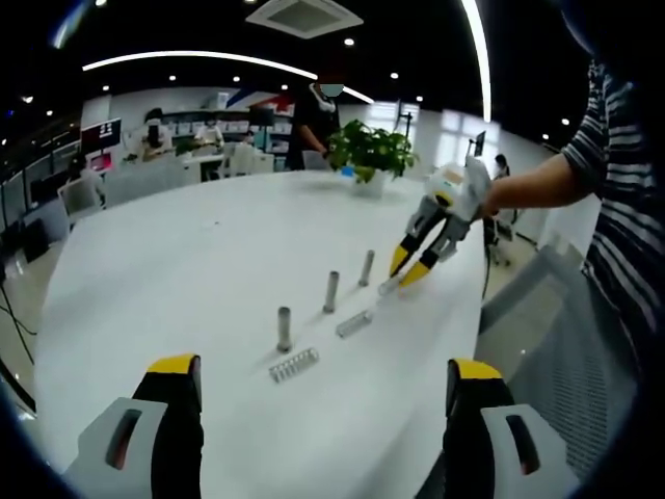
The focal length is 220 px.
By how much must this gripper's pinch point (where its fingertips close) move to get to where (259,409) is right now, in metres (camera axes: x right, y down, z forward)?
(-0.066, 0.078, 0.041)

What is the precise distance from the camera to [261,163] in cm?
280.6

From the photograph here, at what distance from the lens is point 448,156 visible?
11.750ft

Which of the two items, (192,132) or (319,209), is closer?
(319,209)

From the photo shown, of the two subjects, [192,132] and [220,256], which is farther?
[192,132]

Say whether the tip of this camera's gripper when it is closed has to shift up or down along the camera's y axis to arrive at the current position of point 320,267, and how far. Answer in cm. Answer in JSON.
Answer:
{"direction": "up", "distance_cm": 4.1}

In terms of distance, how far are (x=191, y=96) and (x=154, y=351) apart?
5.176m

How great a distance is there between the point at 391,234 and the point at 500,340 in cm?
37.8

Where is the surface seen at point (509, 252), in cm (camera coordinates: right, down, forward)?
(305.4, -8.7, 280.8)

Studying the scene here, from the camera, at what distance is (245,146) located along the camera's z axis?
2460 millimetres

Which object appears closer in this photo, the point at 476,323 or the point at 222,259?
the point at 476,323

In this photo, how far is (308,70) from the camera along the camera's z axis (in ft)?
11.099

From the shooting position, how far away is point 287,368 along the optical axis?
19.8 cm

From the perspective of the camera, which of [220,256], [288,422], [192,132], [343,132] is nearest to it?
[288,422]

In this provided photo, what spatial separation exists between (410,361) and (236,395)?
0.623 feet

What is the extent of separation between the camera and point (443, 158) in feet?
12.015

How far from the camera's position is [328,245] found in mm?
457

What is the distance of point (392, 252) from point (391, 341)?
252 millimetres

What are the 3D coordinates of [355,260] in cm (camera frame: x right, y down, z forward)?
(5.0, 0.6, 41.4)

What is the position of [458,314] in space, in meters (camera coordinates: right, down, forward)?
(0.205, 0.091, 0.298)

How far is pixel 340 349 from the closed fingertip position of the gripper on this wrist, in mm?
124

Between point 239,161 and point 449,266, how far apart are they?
2802 millimetres

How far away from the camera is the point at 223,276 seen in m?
0.323

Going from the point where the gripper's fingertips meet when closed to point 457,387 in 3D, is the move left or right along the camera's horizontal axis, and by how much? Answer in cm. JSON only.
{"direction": "right", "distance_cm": 5.2}

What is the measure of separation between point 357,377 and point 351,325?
0.073m

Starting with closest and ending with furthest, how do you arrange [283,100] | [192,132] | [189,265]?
1. [189,265]
2. [192,132]
3. [283,100]

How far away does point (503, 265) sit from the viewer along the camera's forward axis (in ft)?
7.687
